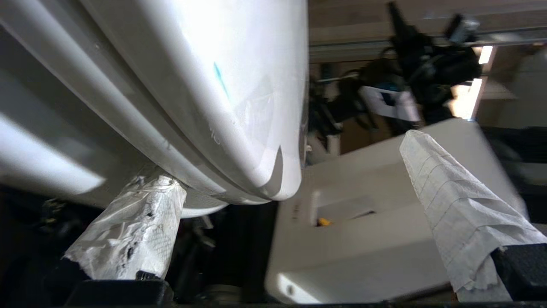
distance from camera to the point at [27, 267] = 0.30 m.
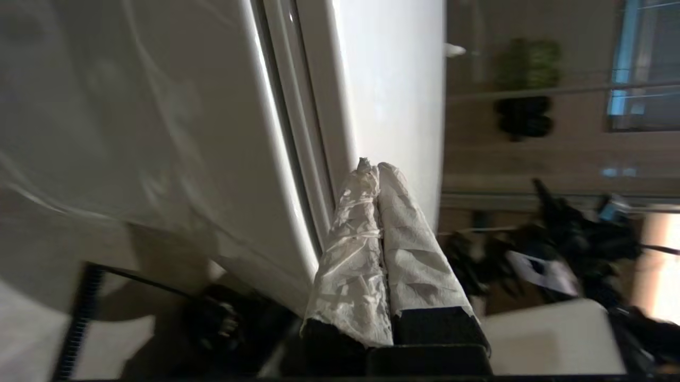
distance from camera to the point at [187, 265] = 0.67 m.
